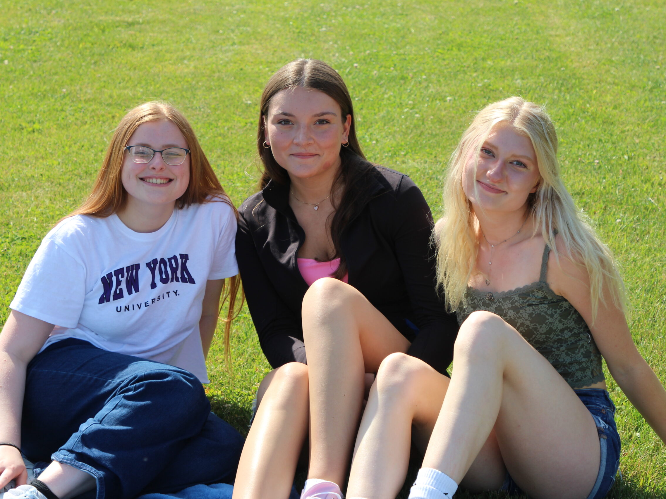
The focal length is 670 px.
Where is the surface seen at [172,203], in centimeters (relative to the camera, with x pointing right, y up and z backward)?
(-79, 22, -327)

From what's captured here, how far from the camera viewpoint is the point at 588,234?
270 centimetres

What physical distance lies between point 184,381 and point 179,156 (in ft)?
3.50

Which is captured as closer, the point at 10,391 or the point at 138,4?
the point at 10,391

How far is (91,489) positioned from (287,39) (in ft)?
33.8

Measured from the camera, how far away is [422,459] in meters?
2.95

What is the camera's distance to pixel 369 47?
11078 mm

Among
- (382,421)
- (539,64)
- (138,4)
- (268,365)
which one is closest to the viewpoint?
(382,421)

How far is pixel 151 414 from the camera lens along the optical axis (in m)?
2.68

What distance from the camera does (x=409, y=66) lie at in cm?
1020

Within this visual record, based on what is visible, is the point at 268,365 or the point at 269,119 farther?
the point at 268,365

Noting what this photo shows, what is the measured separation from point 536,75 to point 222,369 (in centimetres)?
716

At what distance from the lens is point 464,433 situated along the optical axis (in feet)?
7.75

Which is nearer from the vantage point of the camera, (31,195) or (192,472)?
(192,472)

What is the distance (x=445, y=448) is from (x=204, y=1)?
13.7 meters

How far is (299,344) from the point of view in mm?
3098

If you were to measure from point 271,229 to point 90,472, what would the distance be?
4.54 ft

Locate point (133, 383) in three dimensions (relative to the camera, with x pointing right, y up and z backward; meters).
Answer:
(-0.82, -0.55, -2.74)

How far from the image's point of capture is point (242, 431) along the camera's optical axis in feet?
11.5

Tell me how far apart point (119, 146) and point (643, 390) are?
2.54m

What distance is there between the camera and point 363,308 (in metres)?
2.87

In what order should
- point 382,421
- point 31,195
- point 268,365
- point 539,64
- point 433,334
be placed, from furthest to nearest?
1. point 539,64
2. point 31,195
3. point 268,365
4. point 433,334
5. point 382,421

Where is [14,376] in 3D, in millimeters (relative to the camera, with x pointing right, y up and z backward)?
(-1338, -534, -2795)
